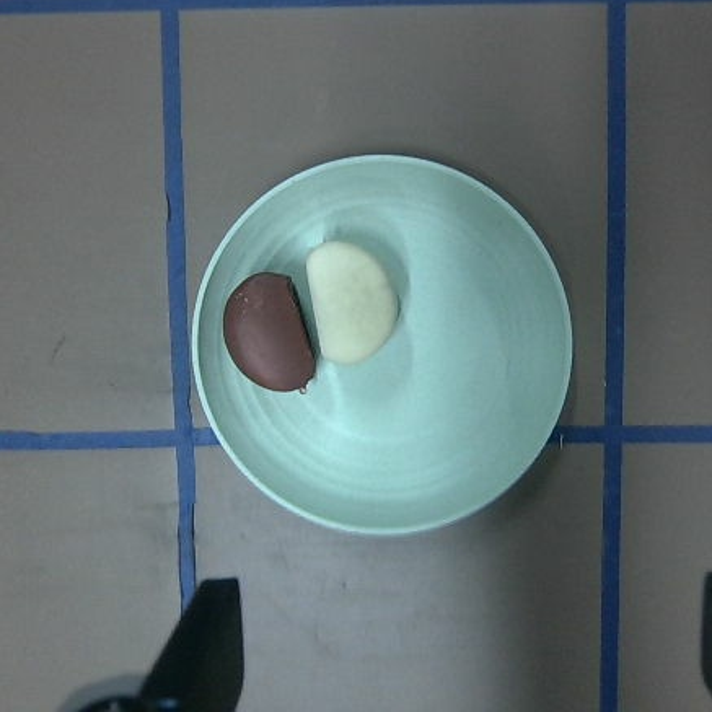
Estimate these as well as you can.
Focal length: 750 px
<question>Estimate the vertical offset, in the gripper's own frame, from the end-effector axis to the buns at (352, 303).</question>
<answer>44 mm up</answer>
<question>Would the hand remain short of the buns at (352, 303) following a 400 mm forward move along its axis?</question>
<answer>no</answer>
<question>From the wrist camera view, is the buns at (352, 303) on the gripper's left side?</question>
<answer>yes</answer>
